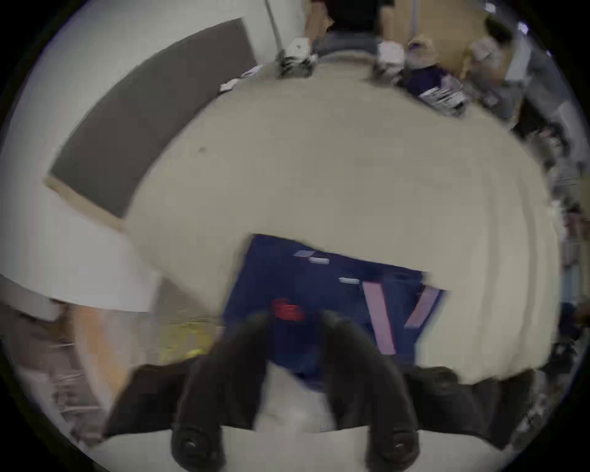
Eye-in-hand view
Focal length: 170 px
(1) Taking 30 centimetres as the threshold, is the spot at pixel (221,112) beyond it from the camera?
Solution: yep
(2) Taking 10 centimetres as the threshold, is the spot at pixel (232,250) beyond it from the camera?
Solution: yep
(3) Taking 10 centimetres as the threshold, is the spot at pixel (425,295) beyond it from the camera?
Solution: yep
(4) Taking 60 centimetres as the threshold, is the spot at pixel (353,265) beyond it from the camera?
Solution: nope
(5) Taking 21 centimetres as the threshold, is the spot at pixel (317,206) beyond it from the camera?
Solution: yep
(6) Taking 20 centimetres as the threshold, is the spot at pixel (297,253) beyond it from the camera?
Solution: yep
